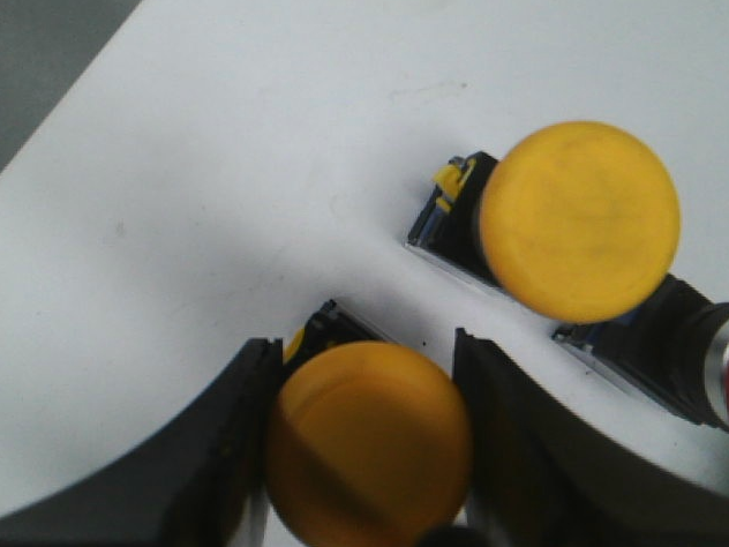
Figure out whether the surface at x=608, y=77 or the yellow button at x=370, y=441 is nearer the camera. yellow button at x=370, y=441
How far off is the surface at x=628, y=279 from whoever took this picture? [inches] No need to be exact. 4
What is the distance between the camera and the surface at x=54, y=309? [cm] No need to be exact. 17
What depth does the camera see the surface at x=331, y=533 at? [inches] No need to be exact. 4
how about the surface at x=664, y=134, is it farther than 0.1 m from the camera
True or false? true
